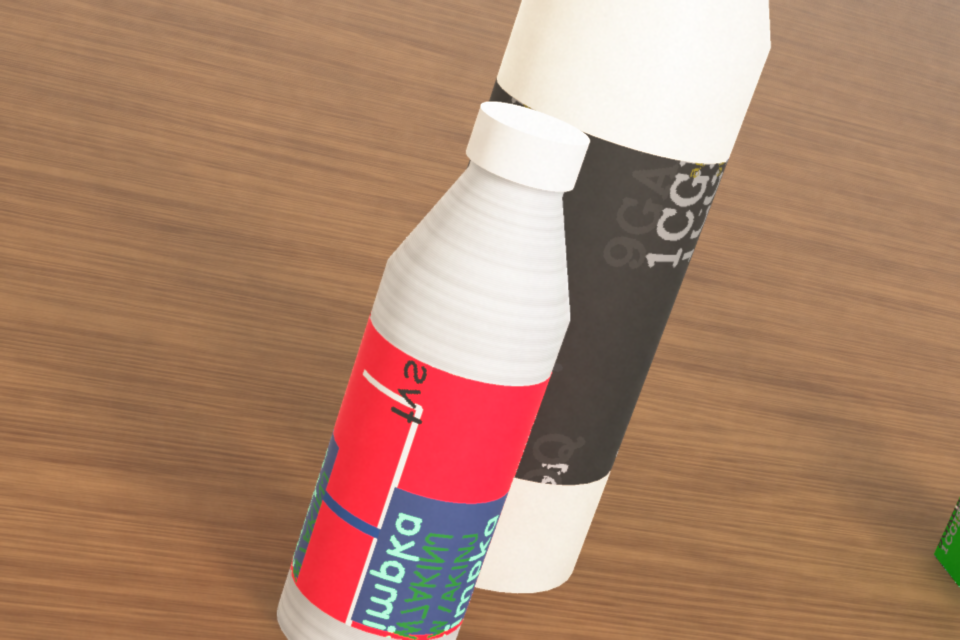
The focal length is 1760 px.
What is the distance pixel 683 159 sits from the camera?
20.33 inches

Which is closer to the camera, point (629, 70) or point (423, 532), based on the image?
point (423, 532)

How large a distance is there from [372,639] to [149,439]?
0.137m

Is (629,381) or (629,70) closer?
(629,70)

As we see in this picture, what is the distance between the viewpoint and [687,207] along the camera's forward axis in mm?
527

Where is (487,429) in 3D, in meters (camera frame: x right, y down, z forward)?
(0.002, 0.029, 0.463)

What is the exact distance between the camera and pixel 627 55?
501mm

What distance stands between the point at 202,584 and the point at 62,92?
18.98 inches

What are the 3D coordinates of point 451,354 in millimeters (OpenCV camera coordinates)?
(-7, 9, 454)

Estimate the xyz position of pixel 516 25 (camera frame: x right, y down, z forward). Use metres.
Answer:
(0.011, -0.089, 0.531)

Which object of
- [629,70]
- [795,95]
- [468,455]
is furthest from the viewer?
[795,95]

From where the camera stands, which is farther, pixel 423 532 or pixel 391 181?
pixel 391 181

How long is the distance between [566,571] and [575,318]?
97mm

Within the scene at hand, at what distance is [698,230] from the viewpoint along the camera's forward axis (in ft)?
1.776

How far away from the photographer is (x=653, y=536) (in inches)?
25.09

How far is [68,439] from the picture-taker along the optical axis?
56.4cm

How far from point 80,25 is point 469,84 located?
0.309m

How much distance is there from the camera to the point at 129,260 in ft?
2.390

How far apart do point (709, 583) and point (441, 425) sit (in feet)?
0.626

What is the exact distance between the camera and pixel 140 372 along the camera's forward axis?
2.063 feet

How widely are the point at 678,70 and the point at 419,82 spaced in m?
0.732

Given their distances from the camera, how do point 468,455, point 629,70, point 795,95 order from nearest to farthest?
point 468,455 → point 629,70 → point 795,95

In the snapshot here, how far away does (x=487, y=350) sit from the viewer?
454mm
